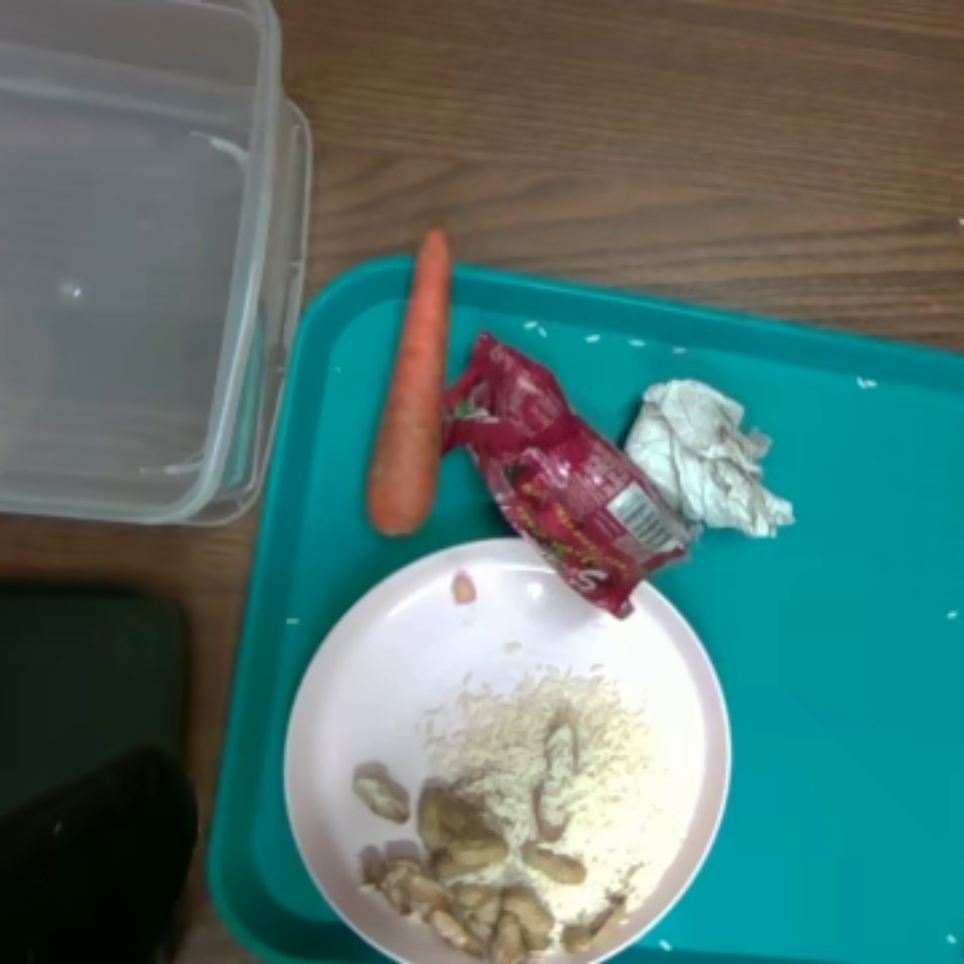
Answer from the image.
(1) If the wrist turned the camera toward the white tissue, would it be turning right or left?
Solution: Right.
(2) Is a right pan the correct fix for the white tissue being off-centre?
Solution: Yes.
